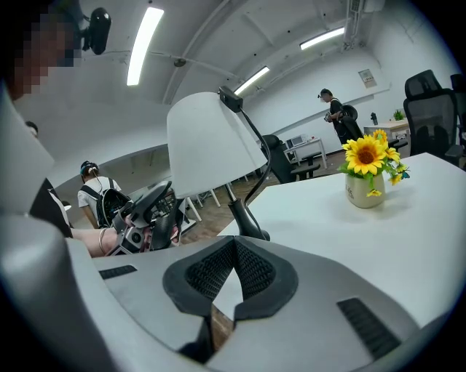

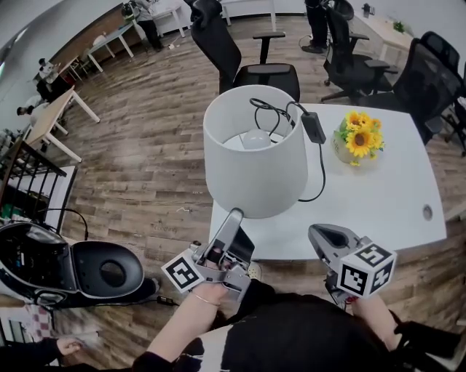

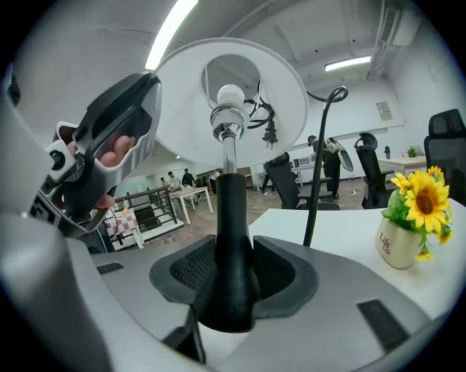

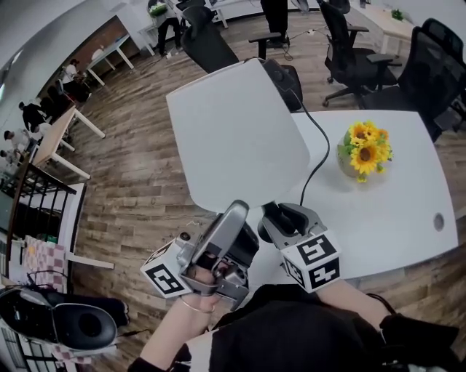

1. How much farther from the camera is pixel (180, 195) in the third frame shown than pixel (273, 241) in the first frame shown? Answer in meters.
2.191 m
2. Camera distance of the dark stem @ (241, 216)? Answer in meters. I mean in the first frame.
0.268 m
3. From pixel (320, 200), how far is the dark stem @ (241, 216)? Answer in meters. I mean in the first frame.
0.285 m
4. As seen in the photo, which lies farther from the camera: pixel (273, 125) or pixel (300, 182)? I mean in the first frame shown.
pixel (273, 125)
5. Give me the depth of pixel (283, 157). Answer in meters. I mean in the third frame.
1.074 m
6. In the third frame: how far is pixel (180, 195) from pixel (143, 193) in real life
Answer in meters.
0.868 m
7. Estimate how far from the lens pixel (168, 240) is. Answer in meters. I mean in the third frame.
1.840 m
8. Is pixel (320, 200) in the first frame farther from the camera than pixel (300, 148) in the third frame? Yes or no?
no
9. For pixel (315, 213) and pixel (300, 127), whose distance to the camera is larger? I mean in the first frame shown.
pixel (300, 127)
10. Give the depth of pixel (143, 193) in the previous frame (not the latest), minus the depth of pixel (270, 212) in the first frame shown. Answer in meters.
1.686 m
